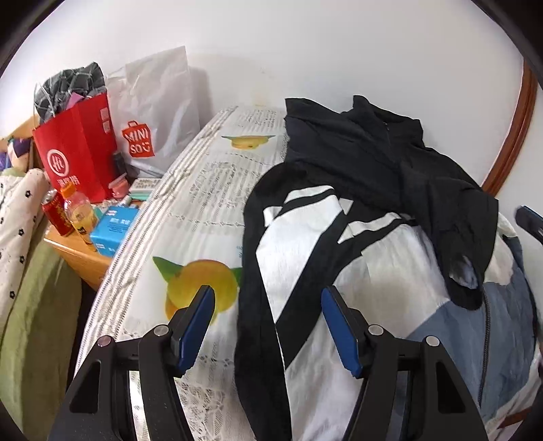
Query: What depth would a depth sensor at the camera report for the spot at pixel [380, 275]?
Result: 15.7 centimetres
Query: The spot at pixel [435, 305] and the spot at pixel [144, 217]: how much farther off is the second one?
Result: 4.8 centimetres
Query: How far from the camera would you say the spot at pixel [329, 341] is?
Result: 10.5 centimetres
